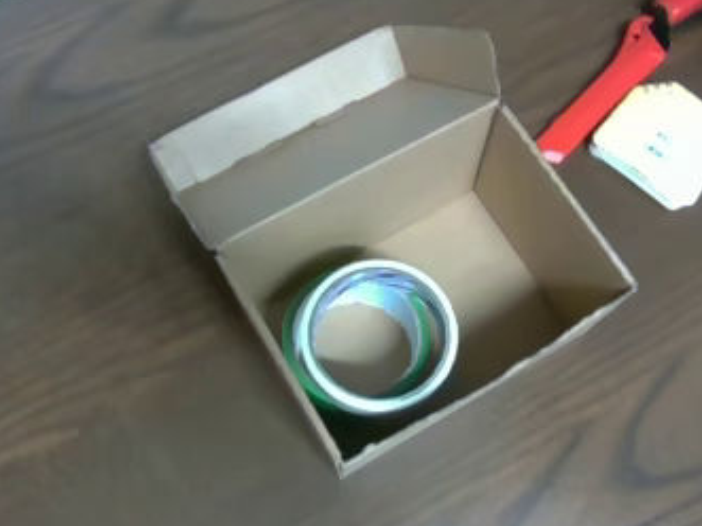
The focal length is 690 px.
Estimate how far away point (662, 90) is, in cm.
50.4
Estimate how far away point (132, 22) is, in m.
0.543
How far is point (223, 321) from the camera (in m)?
0.478
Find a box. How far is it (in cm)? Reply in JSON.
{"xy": [372, 160], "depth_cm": 40.3}
